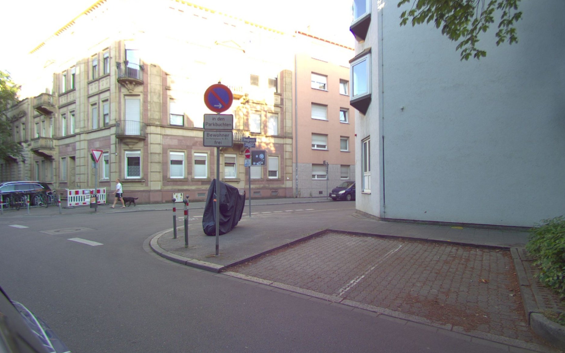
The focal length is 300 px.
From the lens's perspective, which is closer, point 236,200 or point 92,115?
point 236,200

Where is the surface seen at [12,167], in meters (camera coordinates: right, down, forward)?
(-29.17, -0.93, 32.49)

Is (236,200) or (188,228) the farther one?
(188,228)

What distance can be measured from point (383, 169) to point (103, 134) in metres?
19.4

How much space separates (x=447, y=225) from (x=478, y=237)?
173cm

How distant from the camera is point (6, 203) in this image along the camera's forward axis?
17792 millimetres

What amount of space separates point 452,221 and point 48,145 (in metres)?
29.6

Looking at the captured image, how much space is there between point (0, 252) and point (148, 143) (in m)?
14.1

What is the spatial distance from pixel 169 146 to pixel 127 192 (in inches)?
155

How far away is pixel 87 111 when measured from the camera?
884 inches

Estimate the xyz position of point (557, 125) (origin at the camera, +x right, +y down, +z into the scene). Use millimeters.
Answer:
(6841, -1239, 7583)

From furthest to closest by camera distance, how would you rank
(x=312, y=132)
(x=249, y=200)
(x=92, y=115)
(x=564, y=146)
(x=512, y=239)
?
(x=312, y=132)
(x=92, y=115)
(x=249, y=200)
(x=564, y=146)
(x=512, y=239)

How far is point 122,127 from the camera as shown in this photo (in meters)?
19.6

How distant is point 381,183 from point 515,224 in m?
3.64

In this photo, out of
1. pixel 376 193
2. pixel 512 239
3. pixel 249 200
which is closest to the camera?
pixel 512 239

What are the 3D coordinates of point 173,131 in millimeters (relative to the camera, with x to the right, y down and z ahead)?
(-7483, -3048, 20780)

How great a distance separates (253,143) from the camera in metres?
12.6

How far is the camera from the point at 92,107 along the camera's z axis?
2225 centimetres

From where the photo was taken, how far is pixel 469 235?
762cm

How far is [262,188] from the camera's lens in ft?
80.5

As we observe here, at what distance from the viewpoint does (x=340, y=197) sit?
2423 cm

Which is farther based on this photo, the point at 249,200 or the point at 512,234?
the point at 249,200

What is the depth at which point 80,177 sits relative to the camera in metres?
22.6
